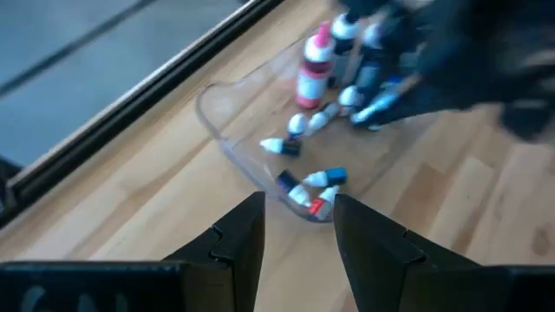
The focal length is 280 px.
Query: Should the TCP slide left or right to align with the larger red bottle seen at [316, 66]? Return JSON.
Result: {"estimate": "right"}
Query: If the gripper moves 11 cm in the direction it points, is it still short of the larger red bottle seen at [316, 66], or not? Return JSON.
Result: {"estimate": true}
